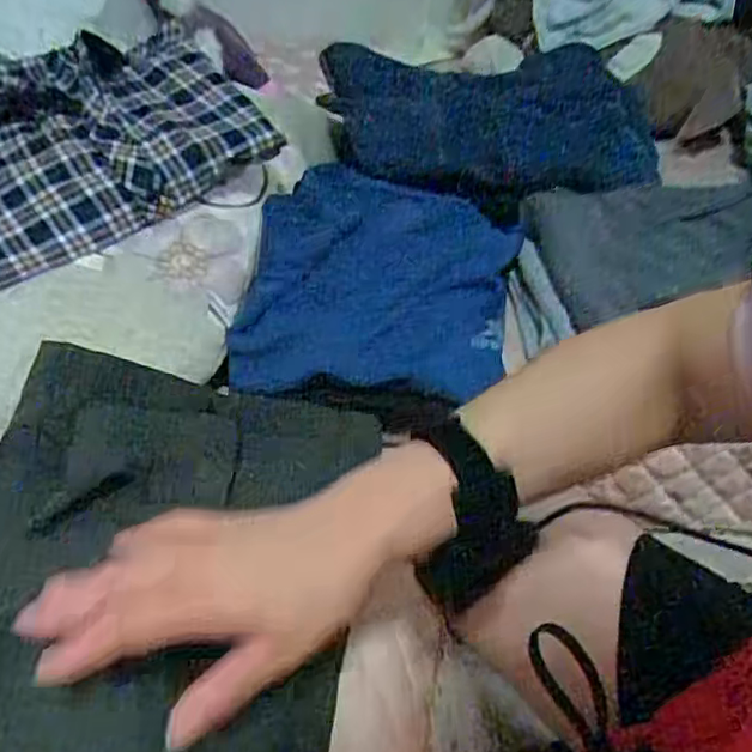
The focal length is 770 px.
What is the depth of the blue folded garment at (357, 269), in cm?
67.7
